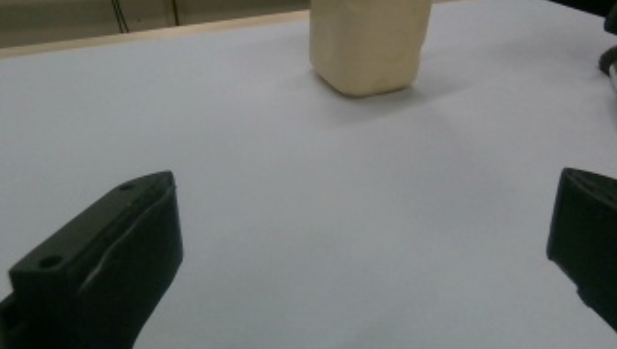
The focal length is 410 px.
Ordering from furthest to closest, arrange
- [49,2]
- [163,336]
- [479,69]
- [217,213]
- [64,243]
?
[49,2]
[479,69]
[217,213]
[163,336]
[64,243]

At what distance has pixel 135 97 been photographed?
32.9 cm

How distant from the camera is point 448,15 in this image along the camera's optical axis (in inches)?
21.33

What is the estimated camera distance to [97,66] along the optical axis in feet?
1.22

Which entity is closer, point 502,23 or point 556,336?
point 556,336

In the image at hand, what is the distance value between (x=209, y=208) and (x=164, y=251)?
0.492 ft

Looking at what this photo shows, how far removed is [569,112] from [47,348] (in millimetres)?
387

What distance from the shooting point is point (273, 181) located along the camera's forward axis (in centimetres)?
25.2

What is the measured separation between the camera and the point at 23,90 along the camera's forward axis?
1.085 feet

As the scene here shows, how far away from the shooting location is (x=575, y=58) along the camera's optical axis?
1.429 ft

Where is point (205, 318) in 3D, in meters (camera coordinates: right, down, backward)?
(-0.044, 0.062, -0.178)

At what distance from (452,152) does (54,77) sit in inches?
13.16

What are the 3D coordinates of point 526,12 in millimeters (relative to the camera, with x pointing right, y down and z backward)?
(322, -240, -573)

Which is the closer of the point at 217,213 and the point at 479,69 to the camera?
the point at 217,213

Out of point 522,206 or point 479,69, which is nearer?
point 522,206

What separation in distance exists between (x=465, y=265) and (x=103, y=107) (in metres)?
0.28

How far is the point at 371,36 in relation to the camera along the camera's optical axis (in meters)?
0.30

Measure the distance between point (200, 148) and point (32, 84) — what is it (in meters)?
0.18

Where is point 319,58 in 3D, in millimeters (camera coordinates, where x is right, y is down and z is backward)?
(10, -100, -345)

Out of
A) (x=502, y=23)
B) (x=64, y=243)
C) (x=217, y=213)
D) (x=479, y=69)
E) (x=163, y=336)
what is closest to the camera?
(x=64, y=243)

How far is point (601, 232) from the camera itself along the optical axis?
2.99 inches

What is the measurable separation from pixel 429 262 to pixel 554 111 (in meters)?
0.22

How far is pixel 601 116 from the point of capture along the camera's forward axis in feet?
1.09
